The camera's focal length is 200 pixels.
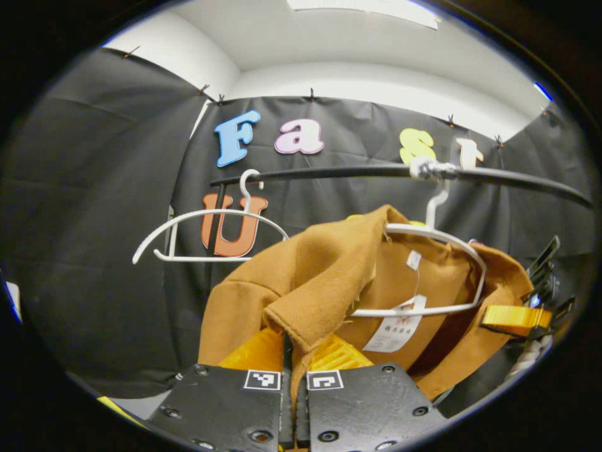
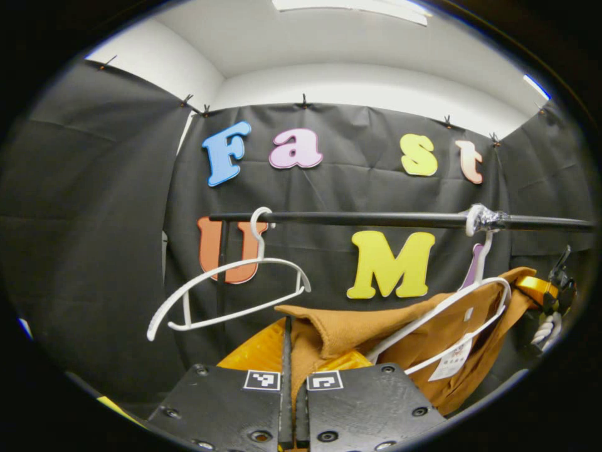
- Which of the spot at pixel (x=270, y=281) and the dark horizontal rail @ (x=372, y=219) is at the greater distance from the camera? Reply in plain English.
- The spot at pixel (x=270, y=281) is the more distant one.
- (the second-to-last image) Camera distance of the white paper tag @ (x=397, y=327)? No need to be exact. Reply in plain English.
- About 6 in.
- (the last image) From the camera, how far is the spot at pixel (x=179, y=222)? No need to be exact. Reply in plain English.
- Roughly 29 in from the viewpoint.
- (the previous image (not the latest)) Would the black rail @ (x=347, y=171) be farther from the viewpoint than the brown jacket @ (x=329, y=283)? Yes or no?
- yes
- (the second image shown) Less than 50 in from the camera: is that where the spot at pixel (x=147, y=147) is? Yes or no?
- yes
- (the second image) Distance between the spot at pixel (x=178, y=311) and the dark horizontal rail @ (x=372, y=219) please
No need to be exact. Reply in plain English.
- Just about 36 in.
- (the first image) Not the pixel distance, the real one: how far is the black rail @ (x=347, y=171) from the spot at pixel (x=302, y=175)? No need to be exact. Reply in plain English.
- Around 3 in, point to point.
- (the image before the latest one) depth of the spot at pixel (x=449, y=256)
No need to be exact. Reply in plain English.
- Roughly 7 in from the viewpoint.
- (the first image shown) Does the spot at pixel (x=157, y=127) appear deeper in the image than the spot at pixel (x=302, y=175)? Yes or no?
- yes
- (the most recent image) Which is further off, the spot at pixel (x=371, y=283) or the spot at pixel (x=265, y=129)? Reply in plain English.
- I'd go with the spot at pixel (x=265, y=129).
